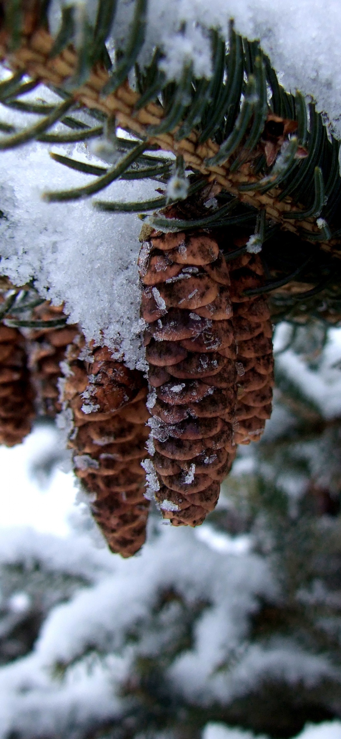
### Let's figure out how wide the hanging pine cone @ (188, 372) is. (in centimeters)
Around 1.7 cm across.

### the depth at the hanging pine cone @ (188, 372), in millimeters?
129 mm from the camera.

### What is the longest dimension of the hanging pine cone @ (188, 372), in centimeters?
5.6 cm end to end.

